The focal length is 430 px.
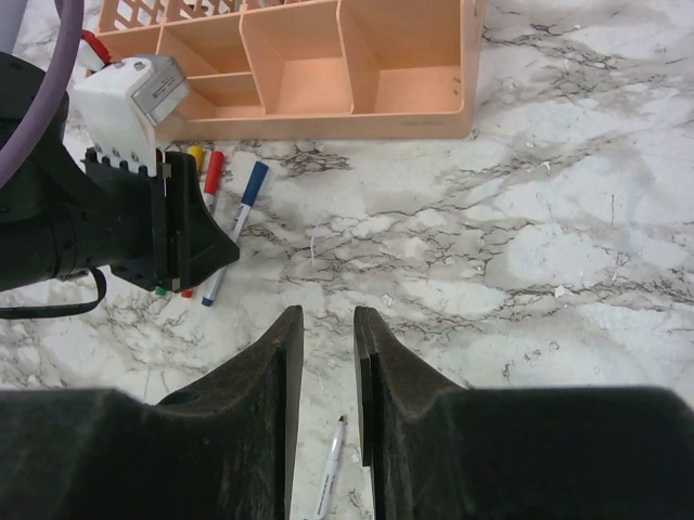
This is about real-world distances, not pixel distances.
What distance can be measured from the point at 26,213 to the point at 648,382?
361 mm

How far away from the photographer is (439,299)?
318mm

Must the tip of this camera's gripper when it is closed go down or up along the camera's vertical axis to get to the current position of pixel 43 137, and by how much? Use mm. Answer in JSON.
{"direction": "up", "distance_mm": 74}

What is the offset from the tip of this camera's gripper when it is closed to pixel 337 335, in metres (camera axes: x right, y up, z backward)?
(-0.002, -0.041, -0.195)

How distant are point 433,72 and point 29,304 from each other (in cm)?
50.8

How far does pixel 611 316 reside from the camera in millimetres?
275

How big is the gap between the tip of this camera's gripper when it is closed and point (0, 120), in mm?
156

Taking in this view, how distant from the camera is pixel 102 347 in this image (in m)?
0.439

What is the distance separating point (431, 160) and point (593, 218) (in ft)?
0.404

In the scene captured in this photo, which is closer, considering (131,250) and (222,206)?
(131,250)

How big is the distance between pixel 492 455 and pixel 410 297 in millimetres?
298

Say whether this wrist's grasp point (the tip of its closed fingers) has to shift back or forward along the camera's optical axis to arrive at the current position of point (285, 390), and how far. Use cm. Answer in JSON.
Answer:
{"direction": "back", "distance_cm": 5.0}

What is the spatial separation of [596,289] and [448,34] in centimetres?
20.4

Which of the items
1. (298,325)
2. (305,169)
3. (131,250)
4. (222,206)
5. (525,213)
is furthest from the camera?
(222,206)

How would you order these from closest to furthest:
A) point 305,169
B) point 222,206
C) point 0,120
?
point 0,120 < point 305,169 < point 222,206

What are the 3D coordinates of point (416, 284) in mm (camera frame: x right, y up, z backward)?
(52, -17, -326)

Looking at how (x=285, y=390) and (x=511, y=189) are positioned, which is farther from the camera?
(x=511, y=189)

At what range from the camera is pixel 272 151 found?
394mm

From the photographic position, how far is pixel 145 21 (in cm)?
42.0

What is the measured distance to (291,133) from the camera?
0.375 metres

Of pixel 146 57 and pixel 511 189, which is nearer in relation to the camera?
pixel 146 57

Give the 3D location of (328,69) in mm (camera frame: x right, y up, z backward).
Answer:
(-17, 160, -354)

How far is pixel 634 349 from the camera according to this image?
26.8 cm

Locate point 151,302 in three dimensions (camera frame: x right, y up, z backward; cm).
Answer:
(-19.7, -4.1, -42.3)

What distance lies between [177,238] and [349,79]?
167 mm

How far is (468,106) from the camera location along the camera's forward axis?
307mm

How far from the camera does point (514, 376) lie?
29.2 centimetres
